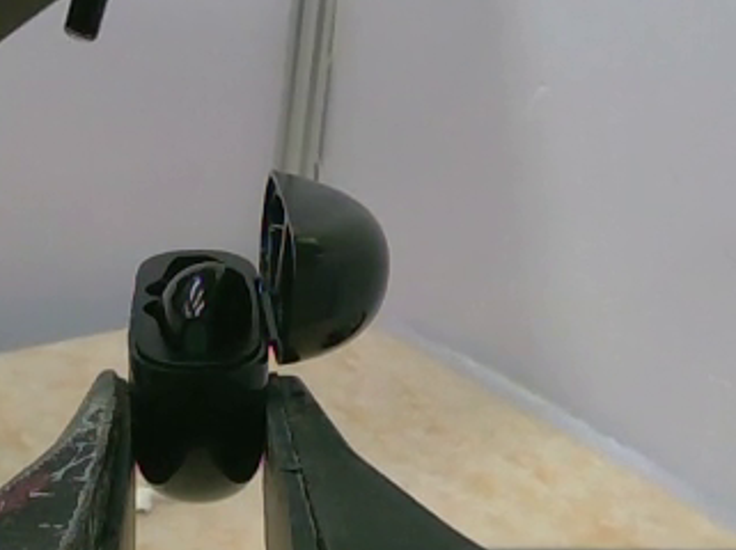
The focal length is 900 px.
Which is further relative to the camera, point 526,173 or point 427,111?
point 427,111

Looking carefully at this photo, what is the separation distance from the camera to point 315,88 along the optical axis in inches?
35.59

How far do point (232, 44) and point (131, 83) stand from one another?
4.42 inches

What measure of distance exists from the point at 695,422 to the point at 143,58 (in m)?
0.54

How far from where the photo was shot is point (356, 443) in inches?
26.36

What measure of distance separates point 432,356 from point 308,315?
2.341 ft

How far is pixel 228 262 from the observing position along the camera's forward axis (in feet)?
0.42

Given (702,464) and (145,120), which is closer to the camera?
(702,464)

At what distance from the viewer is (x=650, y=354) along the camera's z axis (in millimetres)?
696

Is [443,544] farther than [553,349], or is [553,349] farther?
[553,349]

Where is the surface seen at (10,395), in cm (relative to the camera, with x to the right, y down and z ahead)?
(-27.2, 9.2, 65.5)

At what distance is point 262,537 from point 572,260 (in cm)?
33.7

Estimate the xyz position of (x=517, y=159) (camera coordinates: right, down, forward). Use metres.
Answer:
(0.119, -0.095, 0.757)

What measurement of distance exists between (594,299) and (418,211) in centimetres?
19.4

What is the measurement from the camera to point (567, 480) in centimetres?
67.0

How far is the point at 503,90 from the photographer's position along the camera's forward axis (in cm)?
75.5

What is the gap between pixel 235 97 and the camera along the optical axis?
0.87 metres

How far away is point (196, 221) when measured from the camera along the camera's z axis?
0.89 metres

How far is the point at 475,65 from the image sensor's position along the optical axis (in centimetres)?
77.3

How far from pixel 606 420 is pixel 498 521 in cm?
16.6

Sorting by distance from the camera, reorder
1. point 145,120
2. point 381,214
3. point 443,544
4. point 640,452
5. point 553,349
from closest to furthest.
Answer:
point 443,544 < point 640,452 < point 553,349 < point 145,120 < point 381,214

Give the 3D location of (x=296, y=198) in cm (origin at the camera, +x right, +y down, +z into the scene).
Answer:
(-1.0, -1.1, 13.0)

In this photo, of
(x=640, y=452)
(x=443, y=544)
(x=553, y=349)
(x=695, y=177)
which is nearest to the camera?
(x=443, y=544)
